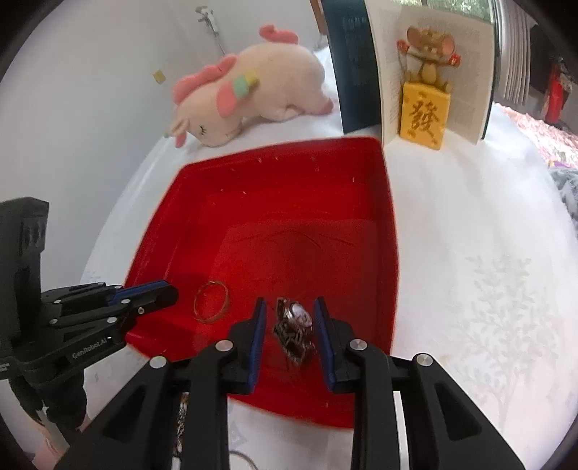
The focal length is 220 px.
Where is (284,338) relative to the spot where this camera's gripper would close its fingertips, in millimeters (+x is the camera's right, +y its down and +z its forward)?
(-5, 38, 38)

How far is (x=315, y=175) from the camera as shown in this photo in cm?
24.2

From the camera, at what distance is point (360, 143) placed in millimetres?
188

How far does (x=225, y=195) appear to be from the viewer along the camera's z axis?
11.80 inches

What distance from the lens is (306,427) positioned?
137 millimetres

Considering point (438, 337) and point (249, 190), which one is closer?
point (438, 337)

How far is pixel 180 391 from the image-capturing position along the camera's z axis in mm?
63

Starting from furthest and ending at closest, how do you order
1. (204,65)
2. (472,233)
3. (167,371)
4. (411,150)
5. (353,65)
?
(204,65), (411,150), (353,65), (472,233), (167,371)

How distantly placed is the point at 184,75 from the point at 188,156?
1.362 metres

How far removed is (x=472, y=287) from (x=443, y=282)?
0.032 meters

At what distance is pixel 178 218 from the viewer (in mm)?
265

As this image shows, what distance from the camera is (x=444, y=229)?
0.184m

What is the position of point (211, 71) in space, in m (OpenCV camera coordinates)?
(-0.130, -0.292, 0.267)

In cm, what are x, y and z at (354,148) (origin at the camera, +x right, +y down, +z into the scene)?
(6.3, -9.5, 19.6)

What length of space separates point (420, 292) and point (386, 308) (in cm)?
5.8

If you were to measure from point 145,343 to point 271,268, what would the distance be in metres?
0.156

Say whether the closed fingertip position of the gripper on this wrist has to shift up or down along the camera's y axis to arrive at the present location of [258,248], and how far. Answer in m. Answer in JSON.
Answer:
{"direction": "up", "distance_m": 0.033}

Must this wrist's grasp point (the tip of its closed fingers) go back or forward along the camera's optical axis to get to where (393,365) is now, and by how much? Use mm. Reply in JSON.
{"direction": "back", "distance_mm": 60}

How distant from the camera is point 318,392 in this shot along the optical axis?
151 mm

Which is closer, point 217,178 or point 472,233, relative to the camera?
point 472,233

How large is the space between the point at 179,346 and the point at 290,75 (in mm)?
404

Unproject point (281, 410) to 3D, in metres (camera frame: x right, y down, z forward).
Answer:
(-0.005, 0.105, 0.113)

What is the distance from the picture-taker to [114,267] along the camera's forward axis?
1.066ft

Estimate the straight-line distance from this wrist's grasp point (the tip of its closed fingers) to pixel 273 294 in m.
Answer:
0.082

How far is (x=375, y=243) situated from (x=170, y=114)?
154.2 centimetres

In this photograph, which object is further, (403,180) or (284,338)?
(403,180)

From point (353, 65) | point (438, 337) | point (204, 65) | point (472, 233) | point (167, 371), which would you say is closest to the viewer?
point (167, 371)
